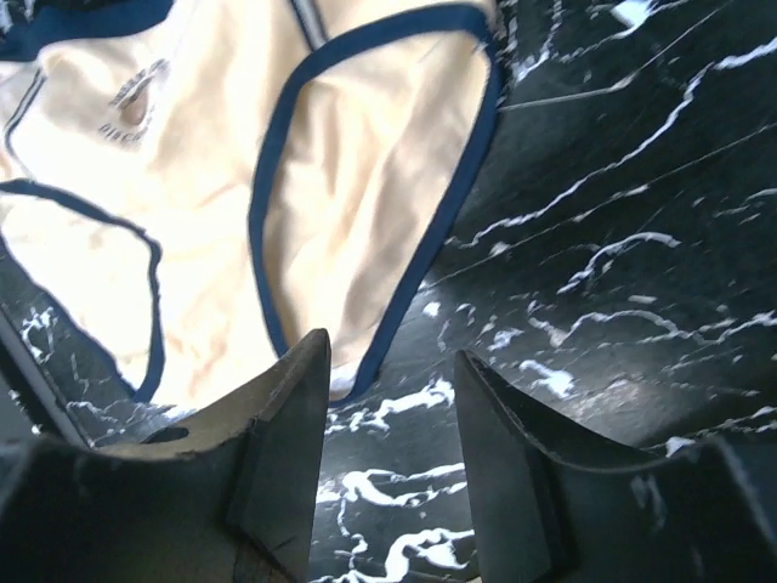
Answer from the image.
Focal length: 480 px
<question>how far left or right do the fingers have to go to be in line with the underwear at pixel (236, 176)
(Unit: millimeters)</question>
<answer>Left by 58mm</answer>
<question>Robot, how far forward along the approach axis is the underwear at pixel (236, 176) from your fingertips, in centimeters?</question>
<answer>About 7.1cm</answer>
